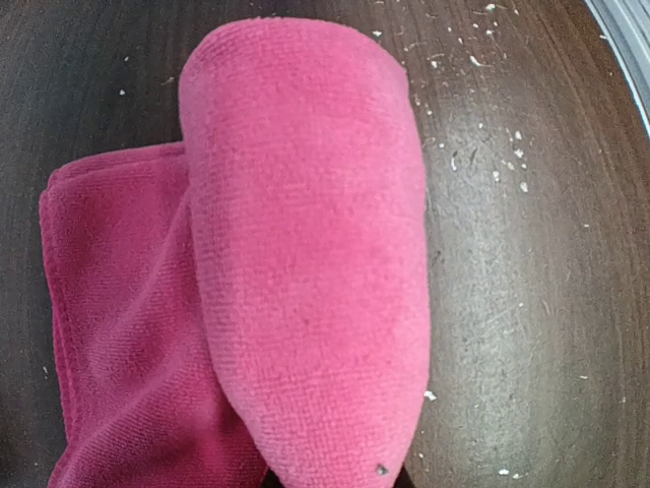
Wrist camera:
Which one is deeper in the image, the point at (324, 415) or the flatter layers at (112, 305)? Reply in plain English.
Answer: Farther: the flatter layers at (112, 305)
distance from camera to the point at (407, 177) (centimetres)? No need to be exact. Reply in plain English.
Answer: About 6 centimeters from the camera.
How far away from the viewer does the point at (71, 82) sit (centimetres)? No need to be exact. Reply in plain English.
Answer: It's 13 centimeters away.
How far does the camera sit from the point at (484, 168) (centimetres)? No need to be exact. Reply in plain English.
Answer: I'd say 12 centimeters.
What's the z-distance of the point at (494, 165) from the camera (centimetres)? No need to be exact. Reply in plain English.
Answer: Depth: 12 centimeters.
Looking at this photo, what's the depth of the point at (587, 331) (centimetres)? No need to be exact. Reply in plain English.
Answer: Depth: 11 centimeters.
